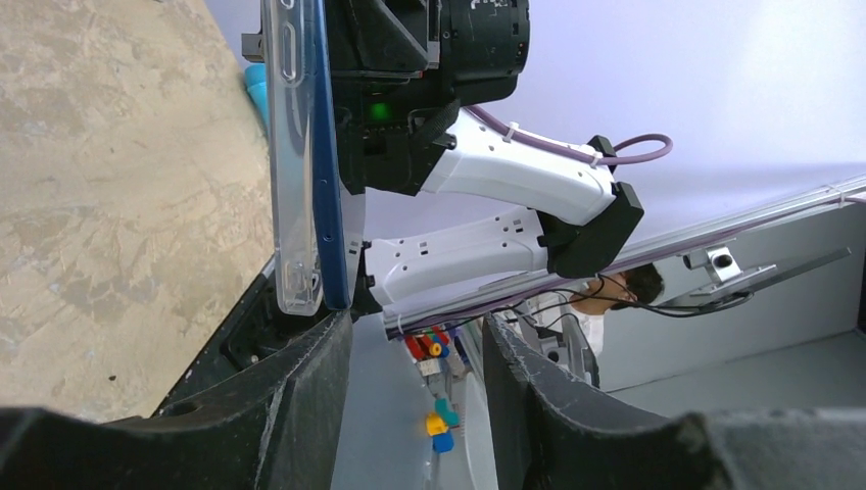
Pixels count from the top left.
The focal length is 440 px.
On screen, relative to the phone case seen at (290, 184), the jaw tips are lower.
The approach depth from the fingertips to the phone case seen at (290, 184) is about 0.5 in.
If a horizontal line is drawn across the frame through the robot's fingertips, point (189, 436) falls below it.
